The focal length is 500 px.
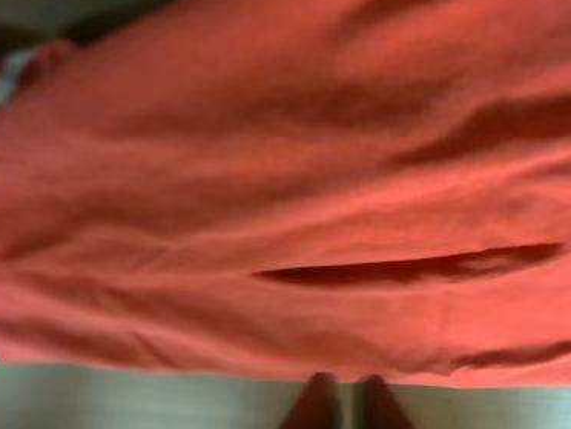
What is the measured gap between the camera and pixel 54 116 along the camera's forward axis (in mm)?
236

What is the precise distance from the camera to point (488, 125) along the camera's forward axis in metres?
0.19

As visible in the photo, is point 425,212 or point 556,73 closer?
point 556,73

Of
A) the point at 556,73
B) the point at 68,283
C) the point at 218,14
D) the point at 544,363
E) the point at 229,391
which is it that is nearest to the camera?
the point at 556,73

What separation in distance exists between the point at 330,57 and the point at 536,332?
0.17m

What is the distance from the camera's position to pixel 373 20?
182 mm

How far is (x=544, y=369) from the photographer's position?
0.24m

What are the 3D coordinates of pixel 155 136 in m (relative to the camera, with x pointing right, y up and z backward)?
(-0.057, 0.035, -0.232)

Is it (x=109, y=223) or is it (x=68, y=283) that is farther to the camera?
(x=68, y=283)

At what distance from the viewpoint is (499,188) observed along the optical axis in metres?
0.20

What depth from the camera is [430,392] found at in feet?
0.93

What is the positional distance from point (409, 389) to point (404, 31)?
0.20 meters

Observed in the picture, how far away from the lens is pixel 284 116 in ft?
0.69

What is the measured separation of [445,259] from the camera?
0.751ft

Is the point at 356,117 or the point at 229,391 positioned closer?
the point at 356,117

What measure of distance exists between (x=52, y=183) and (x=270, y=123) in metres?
0.12

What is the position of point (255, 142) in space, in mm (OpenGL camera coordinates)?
(-12, 31, -221)

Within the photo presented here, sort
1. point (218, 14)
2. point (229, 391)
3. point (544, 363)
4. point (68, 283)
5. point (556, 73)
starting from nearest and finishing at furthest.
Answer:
1. point (556, 73)
2. point (218, 14)
3. point (544, 363)
4. point (68, 283)
5. point (229, 391)

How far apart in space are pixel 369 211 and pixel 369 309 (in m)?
0.07

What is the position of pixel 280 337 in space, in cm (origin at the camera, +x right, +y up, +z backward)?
(-0.2, -6.8, -27.8)

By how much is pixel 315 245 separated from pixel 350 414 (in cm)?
13.5

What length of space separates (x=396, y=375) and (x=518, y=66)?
6.87 inches

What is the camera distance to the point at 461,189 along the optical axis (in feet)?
0.67
